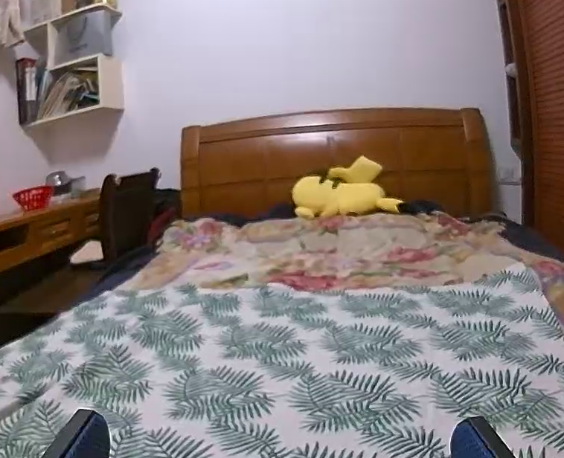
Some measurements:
If you measured straight from the point at (87, 283) to the yellow plush toy at (345, 198) with a ruler, what would you get in meters?
Somewhere around 1.09 m.
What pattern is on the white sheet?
It has a pattern of green fern-like leaves.
Which object lies further away from the lens, the point at (217, 434) or the yellow plush toy at (345, 198)?
It's the yellow plush toy at (345, 198).
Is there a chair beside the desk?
Yes, there is.
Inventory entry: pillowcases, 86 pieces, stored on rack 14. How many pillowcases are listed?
86 pieces
How far does the point at (177, 71) lie from the point of view of this shot in meters?
It's about 2.23 m away.
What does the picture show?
A bedroom with a wooden bed covered in patterned bedding, a yellow plush toy near the headboard, and a desk with a chair on the left.
